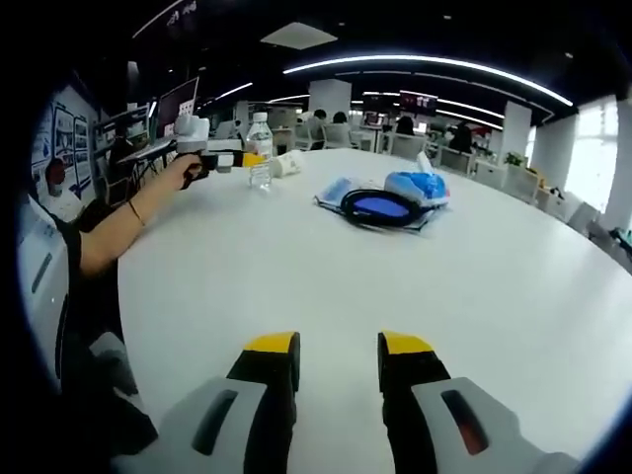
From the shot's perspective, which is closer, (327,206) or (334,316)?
(334,316)

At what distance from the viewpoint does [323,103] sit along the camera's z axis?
4583mm

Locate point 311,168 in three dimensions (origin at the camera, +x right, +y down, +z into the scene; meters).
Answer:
(-0.074, -0.243, 0.659)

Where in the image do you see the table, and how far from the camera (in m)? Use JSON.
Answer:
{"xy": [415, 286], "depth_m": 0.218}

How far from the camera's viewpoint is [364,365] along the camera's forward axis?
0.140 m

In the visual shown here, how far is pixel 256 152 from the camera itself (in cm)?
40.8

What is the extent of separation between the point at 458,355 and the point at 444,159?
9.335ft

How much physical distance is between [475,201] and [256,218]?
23.35 inches

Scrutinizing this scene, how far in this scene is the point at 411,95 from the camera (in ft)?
10.262

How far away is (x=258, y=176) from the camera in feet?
1.450

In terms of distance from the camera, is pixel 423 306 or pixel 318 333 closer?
pixel 318 333

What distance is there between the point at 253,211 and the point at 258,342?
303 mm

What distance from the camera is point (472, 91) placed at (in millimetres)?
3401

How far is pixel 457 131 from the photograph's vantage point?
2.099 meters

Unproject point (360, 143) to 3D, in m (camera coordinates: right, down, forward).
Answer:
(0.529, -1.948, 3.813)

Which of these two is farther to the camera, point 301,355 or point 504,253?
point 504,253

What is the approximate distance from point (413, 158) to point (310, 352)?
2.818m

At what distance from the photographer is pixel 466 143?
6.885ft
